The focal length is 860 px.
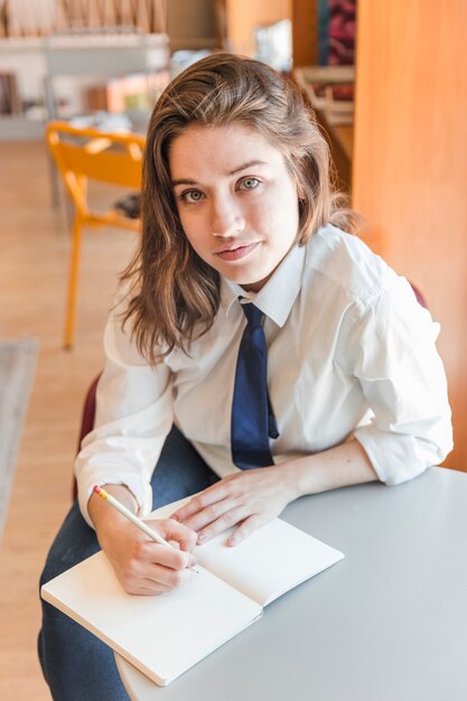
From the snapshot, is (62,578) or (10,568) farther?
(10,568)

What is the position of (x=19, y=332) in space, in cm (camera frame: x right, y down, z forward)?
(-85, -7, 339)

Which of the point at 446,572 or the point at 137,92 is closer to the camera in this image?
the point at 446,572

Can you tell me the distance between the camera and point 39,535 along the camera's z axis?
2.23 metres

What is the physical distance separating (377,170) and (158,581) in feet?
3.40

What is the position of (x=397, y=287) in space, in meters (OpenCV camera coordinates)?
(0.23, -0.09, 1.19)

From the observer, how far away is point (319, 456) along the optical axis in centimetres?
120

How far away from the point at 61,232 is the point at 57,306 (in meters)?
0.95

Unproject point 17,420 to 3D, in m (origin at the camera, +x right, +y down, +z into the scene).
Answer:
(-0.70, 0.23, 2.79)

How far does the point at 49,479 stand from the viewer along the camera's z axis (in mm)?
2475

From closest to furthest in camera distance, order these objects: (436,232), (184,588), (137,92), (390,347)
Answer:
(184,588)
(390,347)
(436,232)
(137,92)

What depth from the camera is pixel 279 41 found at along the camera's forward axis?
3656 mm

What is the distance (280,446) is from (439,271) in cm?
53

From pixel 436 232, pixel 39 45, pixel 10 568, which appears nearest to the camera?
pixel 436 232

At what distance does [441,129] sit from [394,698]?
1024mm

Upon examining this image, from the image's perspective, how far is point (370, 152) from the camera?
172 centimetres

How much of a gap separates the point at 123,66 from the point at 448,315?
3274 millimetres

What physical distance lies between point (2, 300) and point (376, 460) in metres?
2.80

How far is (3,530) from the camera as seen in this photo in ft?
7.41

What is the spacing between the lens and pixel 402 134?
1.63m

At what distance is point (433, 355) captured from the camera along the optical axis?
1187mm

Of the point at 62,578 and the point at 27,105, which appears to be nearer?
the point at 62,578

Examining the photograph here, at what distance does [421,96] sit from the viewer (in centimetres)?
155
